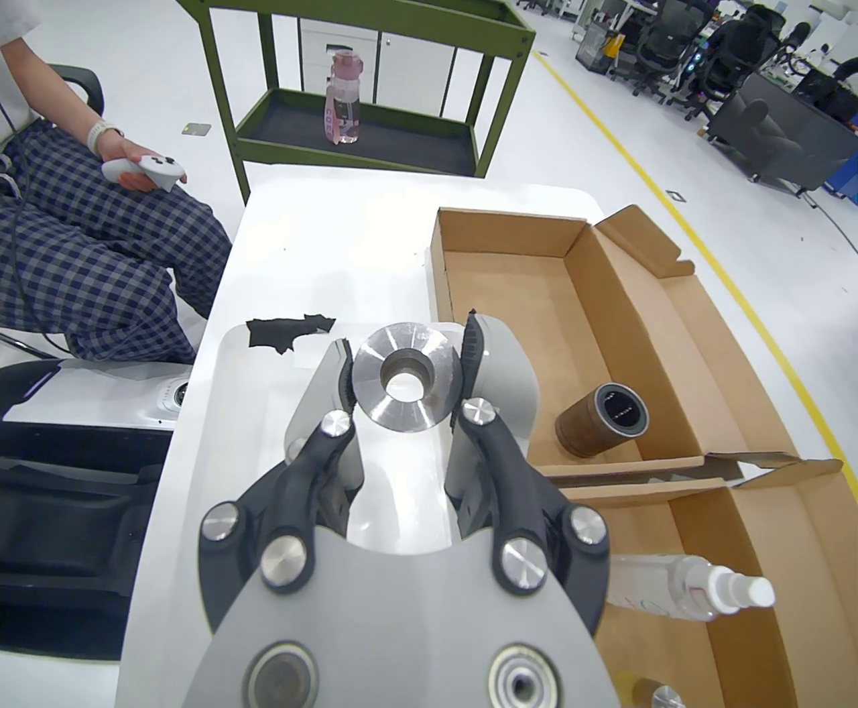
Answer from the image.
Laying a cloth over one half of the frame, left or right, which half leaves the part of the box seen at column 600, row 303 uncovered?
left

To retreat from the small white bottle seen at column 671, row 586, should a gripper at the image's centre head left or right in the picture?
left

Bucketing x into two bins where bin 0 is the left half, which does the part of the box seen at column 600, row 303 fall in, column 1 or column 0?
column 1

